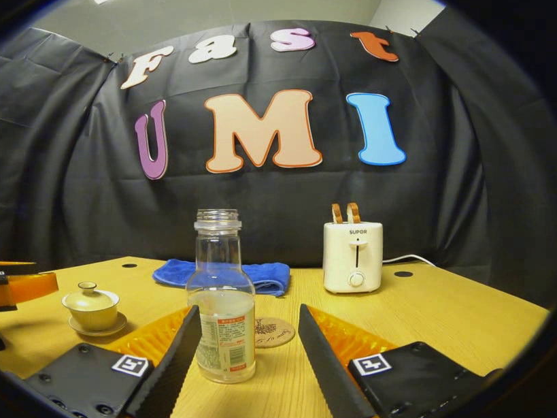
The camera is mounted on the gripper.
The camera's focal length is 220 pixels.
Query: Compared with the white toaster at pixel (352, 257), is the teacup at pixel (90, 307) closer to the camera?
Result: Yes.
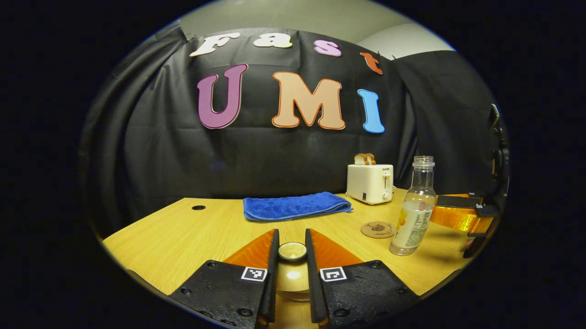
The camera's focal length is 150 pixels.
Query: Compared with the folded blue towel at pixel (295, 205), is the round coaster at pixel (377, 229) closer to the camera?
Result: Yes.
